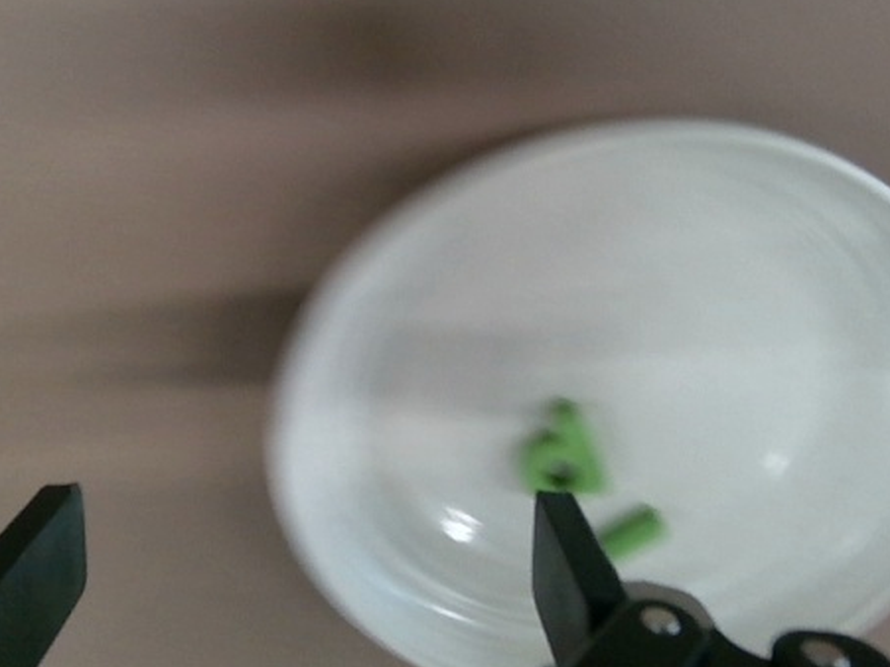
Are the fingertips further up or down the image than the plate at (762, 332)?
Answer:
In the image, the fingertips appear further down.
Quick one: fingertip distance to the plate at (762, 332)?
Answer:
Distance is 14 cm.
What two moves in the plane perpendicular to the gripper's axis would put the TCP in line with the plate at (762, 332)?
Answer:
Move the gripper 13 cm to the right and 2 cm up.
